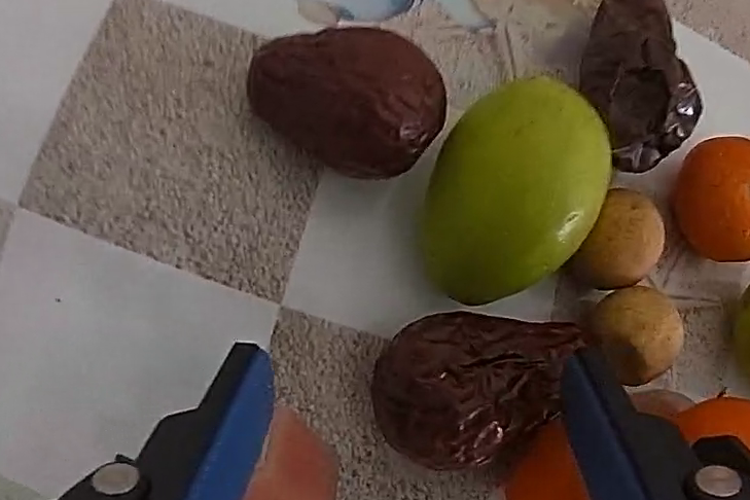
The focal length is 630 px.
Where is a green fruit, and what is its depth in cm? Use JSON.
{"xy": [519, 182], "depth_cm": 13.2}
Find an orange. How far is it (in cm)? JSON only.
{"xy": [547, 498], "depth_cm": 12.4}
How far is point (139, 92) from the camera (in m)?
0.14
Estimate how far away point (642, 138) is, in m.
0.15
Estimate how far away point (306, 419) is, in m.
0.14
